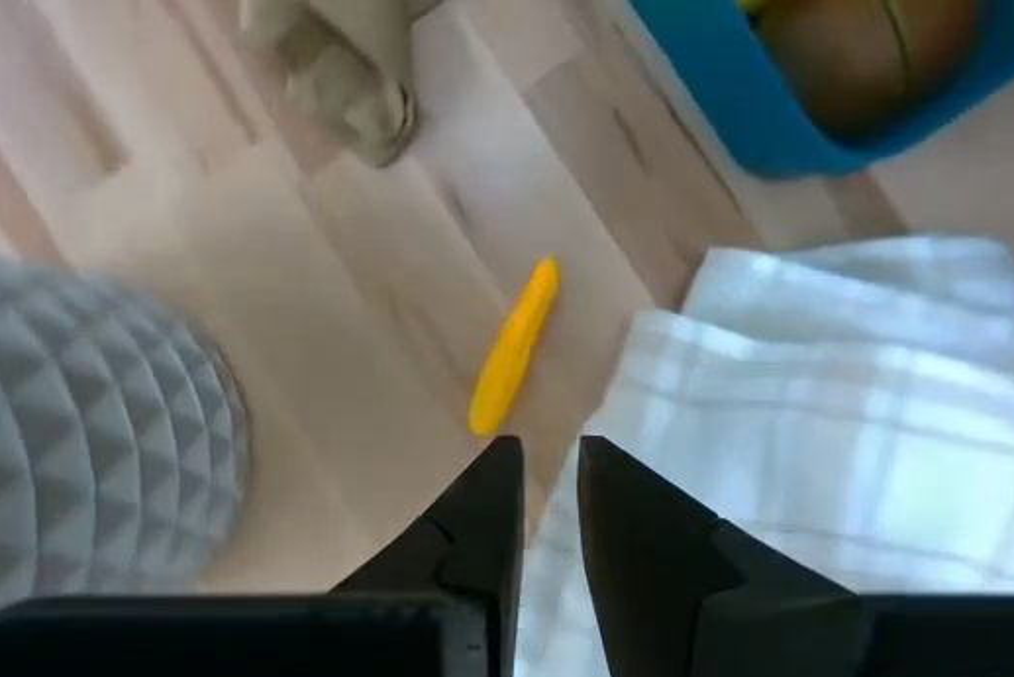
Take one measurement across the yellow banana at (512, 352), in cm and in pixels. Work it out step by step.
Actual span ≈ 6.6 cm
Opposite edges: (480, 434), (551, 257)
Apparent span = √((551 − 480)² + (434 − 257)²) = 191 px
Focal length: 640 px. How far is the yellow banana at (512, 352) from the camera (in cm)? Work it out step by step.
Depth = focal length × actual span ÷ apparent span = 640 × 6.6 ÷ 191 = 22.1 cm
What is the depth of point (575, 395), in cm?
23.2
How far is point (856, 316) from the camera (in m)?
0.194
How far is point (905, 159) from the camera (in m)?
0.222
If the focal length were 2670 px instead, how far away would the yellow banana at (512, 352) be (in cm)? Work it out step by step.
Depth = focal length × actual span ÷ apparent span = 2670 × 6.6 ÷ 191 = 92.3 cm
